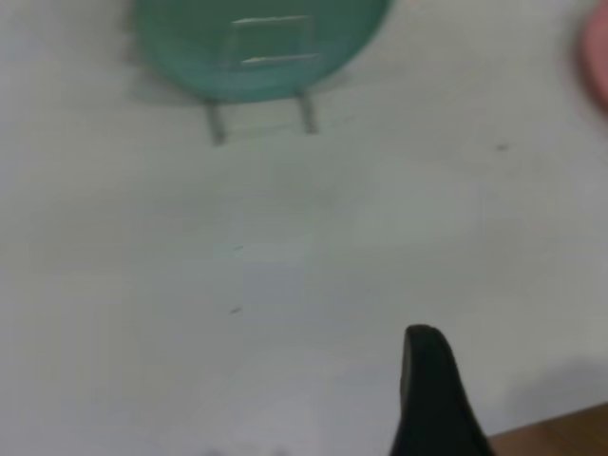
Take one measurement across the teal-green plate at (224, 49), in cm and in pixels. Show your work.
True size ≈ 17.7 cm
Opposite edges: (142, 50), (358, 50)
Apparent size = 358 - 142 = 216 px
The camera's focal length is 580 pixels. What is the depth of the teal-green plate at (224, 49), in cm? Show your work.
Distance = focal length × true size / apparent size = 580 × 17.7 / 216 = 47.5 cm
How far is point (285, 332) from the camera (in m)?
0.449
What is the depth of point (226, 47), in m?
0.489
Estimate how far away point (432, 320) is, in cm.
47.2
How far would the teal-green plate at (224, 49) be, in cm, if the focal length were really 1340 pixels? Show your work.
Distance = focal length × true size / apparent size = 1340 × 17.7 / 216 = 109.8 cm
